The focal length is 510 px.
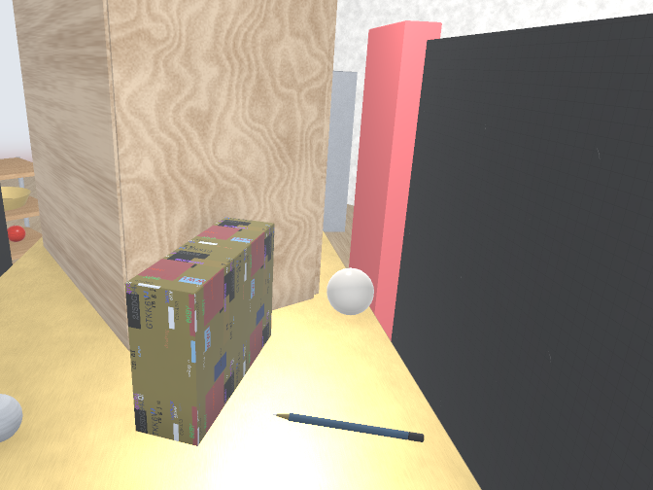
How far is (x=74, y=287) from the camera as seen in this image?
0.75m

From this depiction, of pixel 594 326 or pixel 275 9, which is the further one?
pixel 594 326

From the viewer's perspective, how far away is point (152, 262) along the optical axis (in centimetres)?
58.1

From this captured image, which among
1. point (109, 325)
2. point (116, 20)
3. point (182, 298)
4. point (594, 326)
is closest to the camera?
point (182, 298)

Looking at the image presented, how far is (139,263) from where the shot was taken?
571mm

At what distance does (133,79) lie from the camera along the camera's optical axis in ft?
1.67

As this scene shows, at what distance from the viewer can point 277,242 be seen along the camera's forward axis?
697 mm

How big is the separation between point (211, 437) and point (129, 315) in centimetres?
14.1

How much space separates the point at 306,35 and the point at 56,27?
31.0 centimetres

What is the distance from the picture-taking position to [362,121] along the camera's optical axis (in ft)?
7.83

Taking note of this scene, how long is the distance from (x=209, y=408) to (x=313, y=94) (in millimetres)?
411

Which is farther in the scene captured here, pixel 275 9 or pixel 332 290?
pixel 332 290

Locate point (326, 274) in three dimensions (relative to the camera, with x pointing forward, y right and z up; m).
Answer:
(0.869, -0.002, -0.051)

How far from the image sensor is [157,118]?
0.54 meters

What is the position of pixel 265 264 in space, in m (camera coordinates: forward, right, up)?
(0.594, -0.072, -0.023)

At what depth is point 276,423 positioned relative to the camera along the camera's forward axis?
49.8 centimetres

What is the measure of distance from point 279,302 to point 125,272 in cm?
23.7
